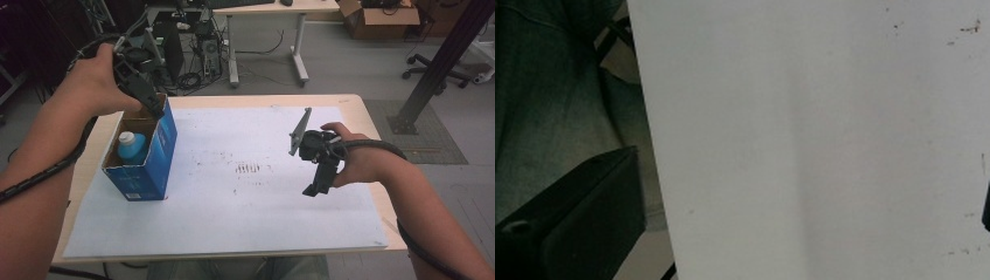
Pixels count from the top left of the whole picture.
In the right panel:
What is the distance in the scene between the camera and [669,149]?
26.8cm

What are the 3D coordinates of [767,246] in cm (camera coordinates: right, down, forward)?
(1.9, 8.1, 26.5)

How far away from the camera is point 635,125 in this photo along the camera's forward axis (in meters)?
0.400

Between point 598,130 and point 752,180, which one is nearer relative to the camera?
point 752,180

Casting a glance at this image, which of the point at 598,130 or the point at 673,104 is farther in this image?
the point at 598,130

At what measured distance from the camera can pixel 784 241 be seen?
0.263 m

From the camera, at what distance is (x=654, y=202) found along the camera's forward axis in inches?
15.48

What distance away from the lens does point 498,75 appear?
371 mm

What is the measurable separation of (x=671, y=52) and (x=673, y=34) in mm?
13

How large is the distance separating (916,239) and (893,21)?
6.37 inches

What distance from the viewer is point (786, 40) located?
250mm

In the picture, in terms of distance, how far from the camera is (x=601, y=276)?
3.08 inches

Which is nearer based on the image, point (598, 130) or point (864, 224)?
point (864, 224)

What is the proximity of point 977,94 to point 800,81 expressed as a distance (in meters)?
0.128

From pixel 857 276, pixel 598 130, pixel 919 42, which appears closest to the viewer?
pixel 919 42

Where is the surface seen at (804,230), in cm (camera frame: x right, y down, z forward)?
(4.7, 6.8, 26.1)

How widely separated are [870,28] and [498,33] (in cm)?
35.3

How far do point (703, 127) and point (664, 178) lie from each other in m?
0.049

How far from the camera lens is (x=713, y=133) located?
10.35 inches

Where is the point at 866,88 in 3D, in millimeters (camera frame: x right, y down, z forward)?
(89, -37, 246)

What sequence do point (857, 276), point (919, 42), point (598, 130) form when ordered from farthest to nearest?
1. point (598, 130)
2. point (857, 276)
3. point (919, 42)

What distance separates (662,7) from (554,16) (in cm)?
23.8

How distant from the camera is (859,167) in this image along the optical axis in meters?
0.252
